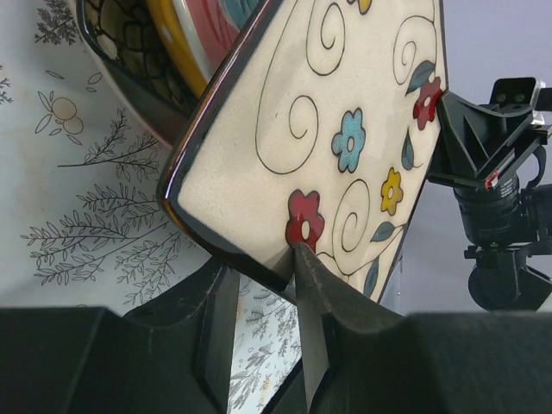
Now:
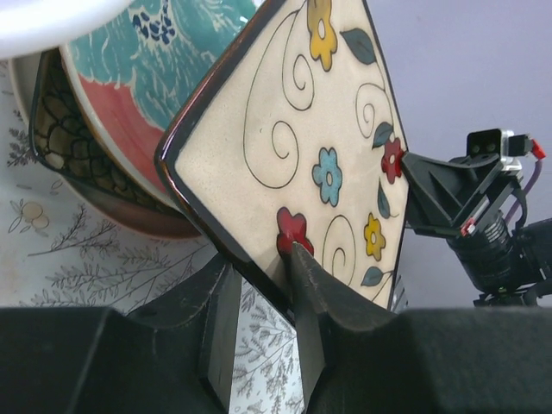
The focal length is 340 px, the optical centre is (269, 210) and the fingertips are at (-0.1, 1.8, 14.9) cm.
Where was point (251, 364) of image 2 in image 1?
[268, 307]
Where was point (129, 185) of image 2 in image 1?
[185, 97]
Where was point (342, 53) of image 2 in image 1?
out of view
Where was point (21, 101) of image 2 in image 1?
out of view
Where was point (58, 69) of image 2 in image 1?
out of view
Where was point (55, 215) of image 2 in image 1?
[91, 119]
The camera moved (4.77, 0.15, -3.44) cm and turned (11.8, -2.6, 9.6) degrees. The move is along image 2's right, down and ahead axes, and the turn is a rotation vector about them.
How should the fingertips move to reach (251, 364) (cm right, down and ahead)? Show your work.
In image 1: (268, 307)
Lens distortion: small
Without the rotation = (268, 307) rotated by (-11.8, 2.6, -9.6) degrees = (308, 386)
Parallax in x = 308 - 251 = 57 px
Pixels from centre = 308 - 269 = 39 px
Depth = (focal length · move right - pixels from centre · move ahead) / parallax = (340 · 4.77 - 39 · (-3.44)) / 57 = (1621.8 - (-134.16)) / 57 = 1755.96 / 57 = 30.8 cm
Right of the camera ≈ -1.6 cm
Down from the camera ≈ 14.1 cm
Offset = (right, down, depth) - fingertips = (-1.6, 14.1, 30.8) - (-0.1, 1.8, 14.9) = (-1.5, 12.3, 15.9) cm
Would the fingertips close on that exact spot? no
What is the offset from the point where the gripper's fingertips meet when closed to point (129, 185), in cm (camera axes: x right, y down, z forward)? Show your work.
In image 1: (185, 97)
Lens distortion: small
Without the rotation = (185, 97) rotated by (-11.8, 2.6, -9.6) degrees = (193, 185)
Parallax in x = 193 - 129 = 64 px
Pixels from centre = 193 - 269 = -76 px
Depth = (focal length · move right - pixels from centre · move ahead) / parallax = (340 · 4.77 - (-76) · (-3.44)) / 64 = (1621.8 - 261.44) / 64 = 1360.36 / 64 = 21.3 cm
Right of the camera = (x - centre x) · depth / focal length = (129 - 269) · 21.3 / 340 = -8.8 cm
Down from the camera = (y - centre y) · depth / focal length = (185 - 210) · 21.3 / 340 = -1.6 cm
Offset = (right, down, depth) - fingertips = (-8.8, -1.6, 21.3) - (-0.1, 1.8, 14.9) = (-8.7, -3.4, 6.4) cm
Would the fingertips close on that exact spot? no
